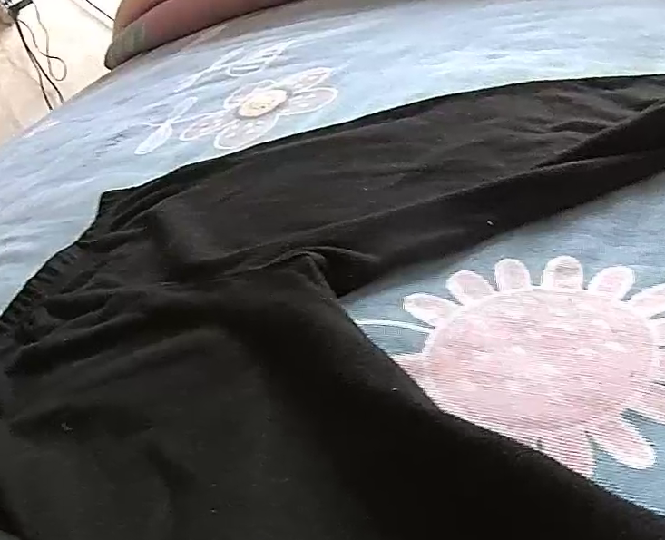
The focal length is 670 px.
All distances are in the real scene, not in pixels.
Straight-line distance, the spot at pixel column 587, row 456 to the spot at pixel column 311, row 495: 10 centimeters.
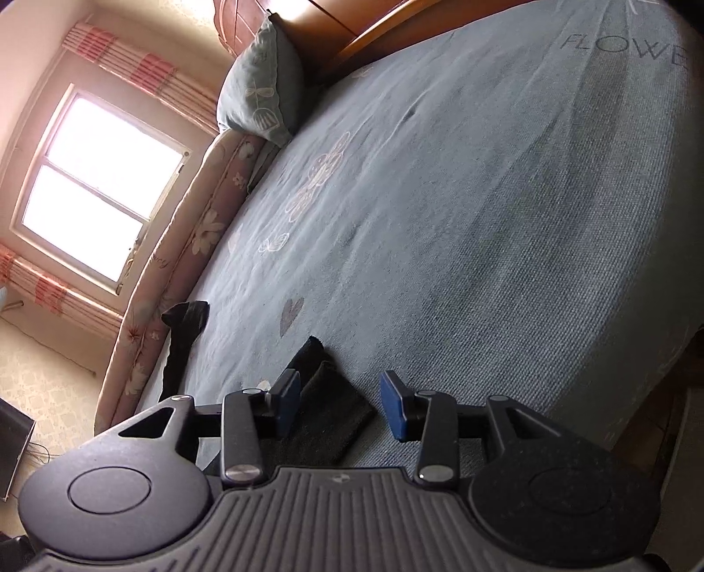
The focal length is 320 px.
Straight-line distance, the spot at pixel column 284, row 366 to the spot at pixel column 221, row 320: 28 centimeters.
